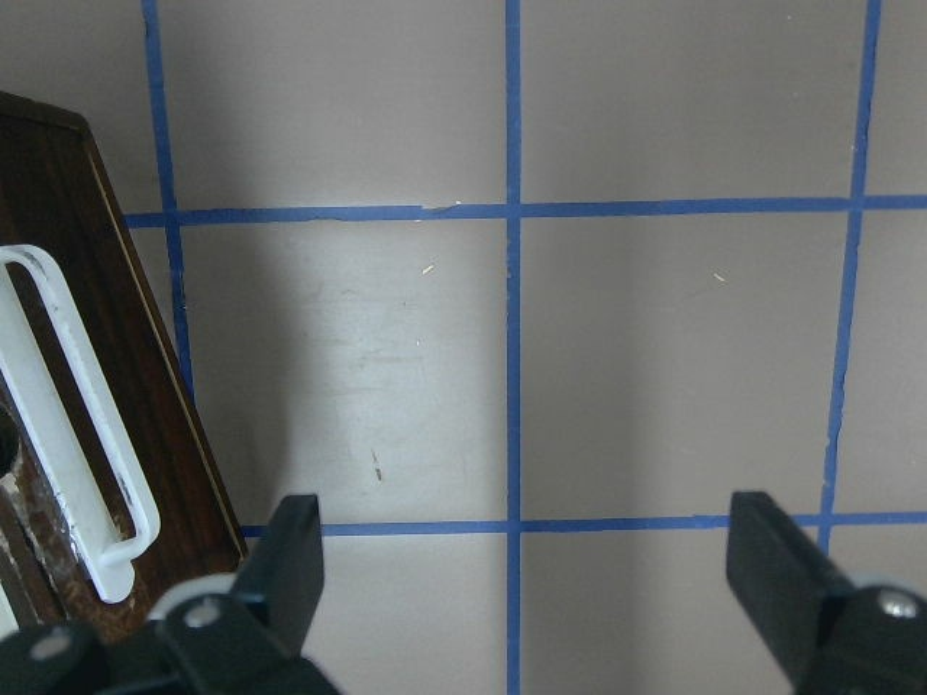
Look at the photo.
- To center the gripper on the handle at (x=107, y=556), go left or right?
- Left
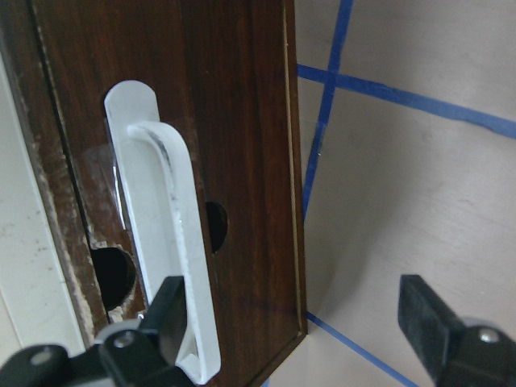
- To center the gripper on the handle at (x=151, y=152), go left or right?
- Left
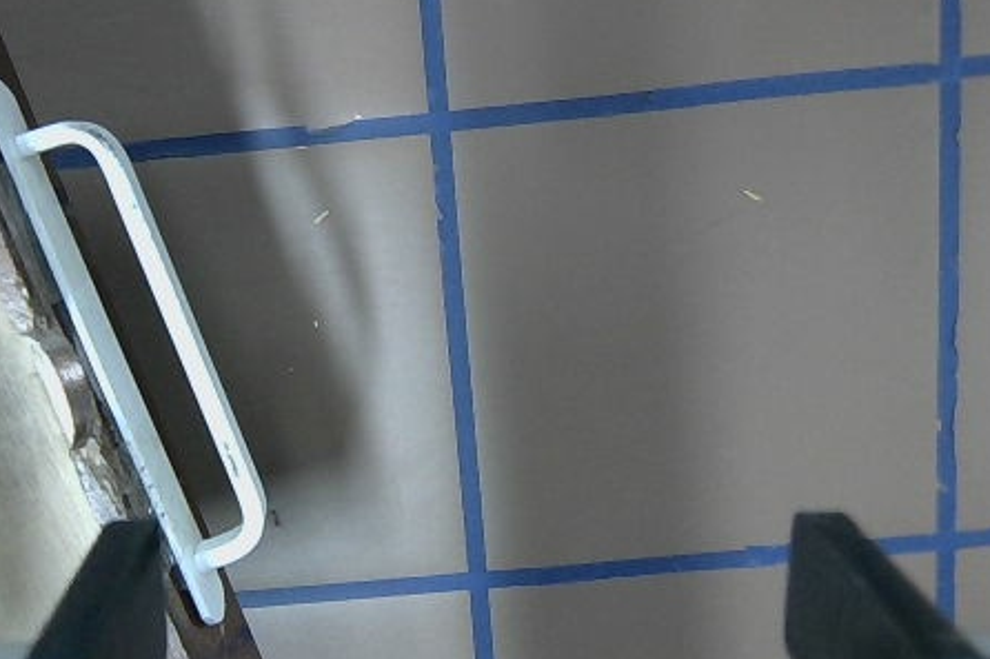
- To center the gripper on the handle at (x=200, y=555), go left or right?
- Left
